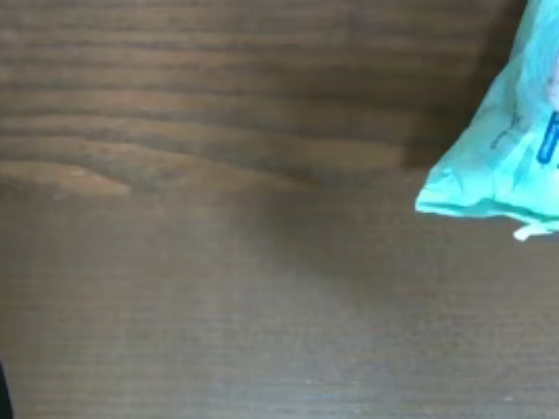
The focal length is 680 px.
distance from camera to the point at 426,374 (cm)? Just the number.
26

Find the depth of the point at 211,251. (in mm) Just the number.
277

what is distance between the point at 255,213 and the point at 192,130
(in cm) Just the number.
5

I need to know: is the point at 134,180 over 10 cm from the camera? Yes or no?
Yes.

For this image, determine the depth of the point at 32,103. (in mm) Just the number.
301

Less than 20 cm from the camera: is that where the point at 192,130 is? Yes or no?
No.

